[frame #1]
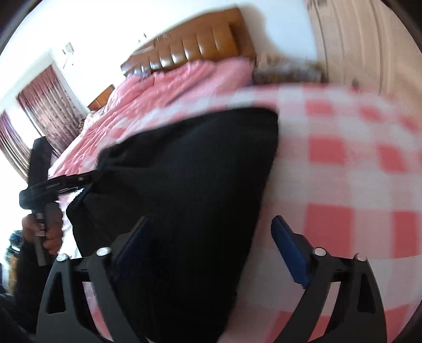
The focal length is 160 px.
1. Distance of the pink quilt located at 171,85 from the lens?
Around 94.9 centimeters.
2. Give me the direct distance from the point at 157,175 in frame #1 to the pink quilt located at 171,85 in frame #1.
Around 100.4 centimeters.
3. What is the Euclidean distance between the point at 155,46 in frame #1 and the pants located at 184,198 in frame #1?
Around 199.2 centimeters.
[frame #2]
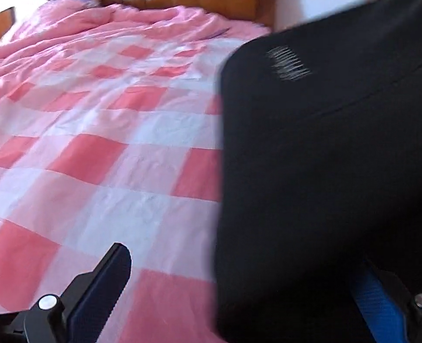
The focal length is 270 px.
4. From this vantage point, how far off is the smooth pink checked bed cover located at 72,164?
Around 19.9 centimeters.
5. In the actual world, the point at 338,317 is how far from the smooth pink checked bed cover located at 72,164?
Around 20.8 centimeters.
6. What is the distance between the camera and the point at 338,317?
Around 9.5 centimeters.
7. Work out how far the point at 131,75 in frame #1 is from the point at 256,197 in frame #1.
Around 210.8 centimeters.
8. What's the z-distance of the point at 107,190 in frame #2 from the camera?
Around 17.7 centimeters.
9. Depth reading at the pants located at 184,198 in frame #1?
Around 14.0 centimeters.
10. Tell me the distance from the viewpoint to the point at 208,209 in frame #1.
Around 12.6 centimeters.
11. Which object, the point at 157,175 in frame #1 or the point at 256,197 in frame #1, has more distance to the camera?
The point at 157,175 in frame #1.
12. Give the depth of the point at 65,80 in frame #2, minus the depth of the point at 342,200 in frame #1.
22.8 centimeters.
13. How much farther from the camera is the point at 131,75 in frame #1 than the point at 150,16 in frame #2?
33.8 centimeters.
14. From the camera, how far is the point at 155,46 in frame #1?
Around 134.3 centimeters.
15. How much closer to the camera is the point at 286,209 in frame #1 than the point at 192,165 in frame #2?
5.1 centimeters.
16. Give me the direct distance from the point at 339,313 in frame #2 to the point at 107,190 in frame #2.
Around 15.8 centimeters.
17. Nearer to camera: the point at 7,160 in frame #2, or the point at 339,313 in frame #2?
The point at 339,313 in frame #2.
